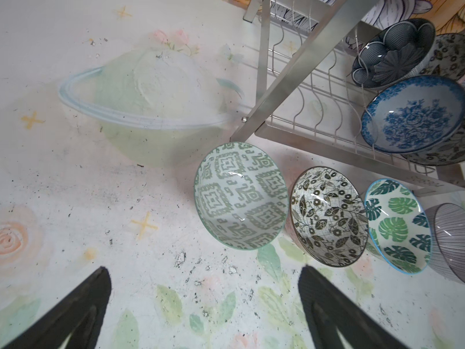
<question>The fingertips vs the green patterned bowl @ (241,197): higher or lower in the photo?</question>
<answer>The fingertips are lower in the photo.</answer>
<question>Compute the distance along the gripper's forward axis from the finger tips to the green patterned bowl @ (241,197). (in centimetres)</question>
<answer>16.8 cm or so.</answer>
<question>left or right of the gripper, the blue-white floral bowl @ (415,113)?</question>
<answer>Right.</answer>
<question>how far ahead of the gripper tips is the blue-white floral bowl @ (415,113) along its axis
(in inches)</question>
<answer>Approximately 10.4 in.</answer>
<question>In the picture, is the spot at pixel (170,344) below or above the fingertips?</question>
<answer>In the picture, the spot at pixel (170,344) is below the fingertips.</answer>
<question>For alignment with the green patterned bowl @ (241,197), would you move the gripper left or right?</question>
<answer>Easy: right.</answer>
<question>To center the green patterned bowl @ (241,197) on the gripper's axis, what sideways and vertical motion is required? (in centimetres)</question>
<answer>The gripper should go 5.2 cm to the right and 7.0 cm down.</answer>
